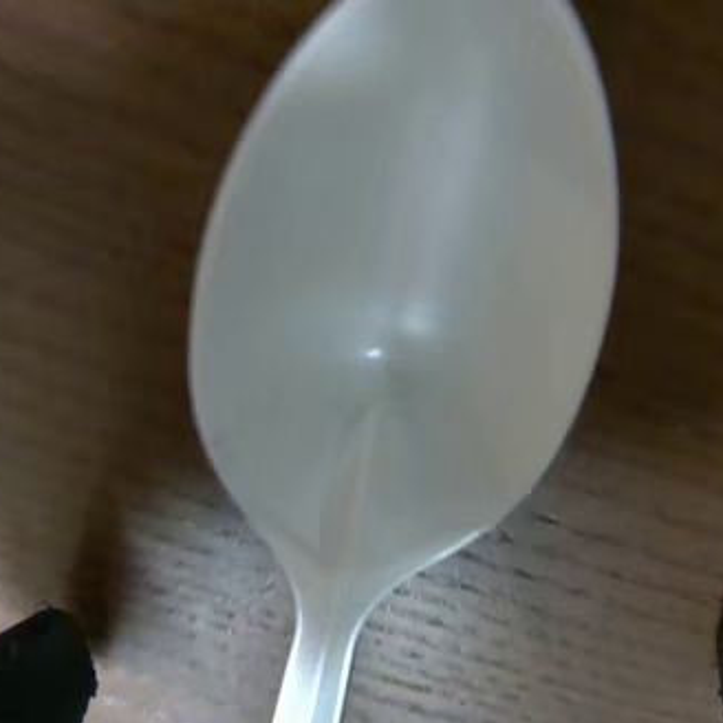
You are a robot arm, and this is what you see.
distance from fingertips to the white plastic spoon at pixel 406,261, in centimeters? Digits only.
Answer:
5.3
